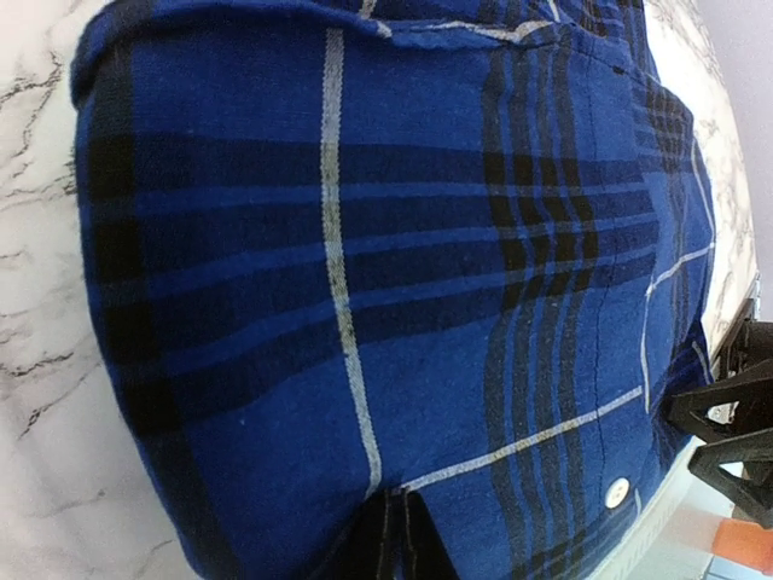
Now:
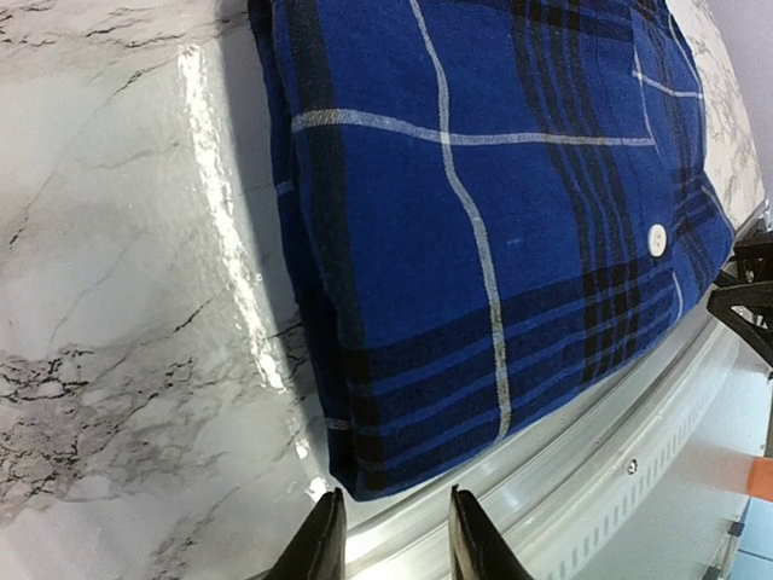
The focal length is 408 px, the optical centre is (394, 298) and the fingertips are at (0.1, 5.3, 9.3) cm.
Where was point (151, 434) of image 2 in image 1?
out of view
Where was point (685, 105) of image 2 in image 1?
[693, 270]
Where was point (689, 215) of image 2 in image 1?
[671, 387]
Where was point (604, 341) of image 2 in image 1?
out of view
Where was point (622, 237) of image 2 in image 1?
[570, 519]
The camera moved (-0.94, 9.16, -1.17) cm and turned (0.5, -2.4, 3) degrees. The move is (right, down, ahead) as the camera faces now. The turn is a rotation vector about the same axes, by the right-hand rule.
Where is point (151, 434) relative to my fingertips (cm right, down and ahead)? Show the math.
In image 1: out of view, so can't triangulate
Estimated depth ~ 9.0 cm
Right of the camera ~ -6.4 cm
Down from the camera ~ 3.6 cm
From the fingertips = (right, down, depth) - fingertips = (-6.4, 3.6, 9.0) - (0.1, 5.3, 9.3) = (-6.5, -1.7, -0.3) cm
Is that point where the fingertips would close? no
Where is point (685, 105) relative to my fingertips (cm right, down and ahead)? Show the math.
In image 1: (693, 270)
Lens distortion: too large to triangulate
Estimated depth ~ 17.9 cm
Right of the camera ~ 17.1 cm
Down from the camera ~ -11.3 cm
From the fingertips = (right, down, depth) - fingertips = (17.1, -11.3, 17.9) - (0.1, 5.3, 9.3) = (17.0, -16.6, 8.6) cm
Is that point where the fingertips would close? no
